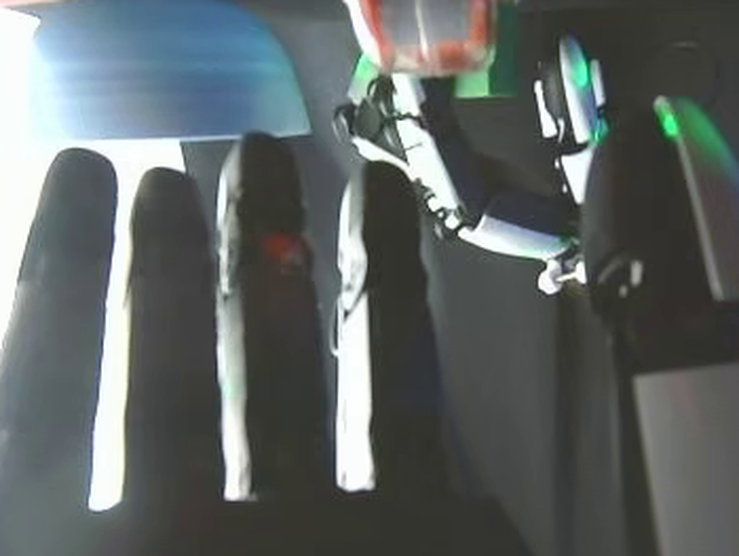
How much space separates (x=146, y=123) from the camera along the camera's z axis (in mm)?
317

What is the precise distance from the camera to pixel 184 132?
1.042ft

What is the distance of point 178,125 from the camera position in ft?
1.04

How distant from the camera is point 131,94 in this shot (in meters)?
0.32

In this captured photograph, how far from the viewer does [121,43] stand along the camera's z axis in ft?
1.06

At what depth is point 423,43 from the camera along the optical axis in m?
0.14

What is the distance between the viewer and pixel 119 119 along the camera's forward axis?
31.7cm
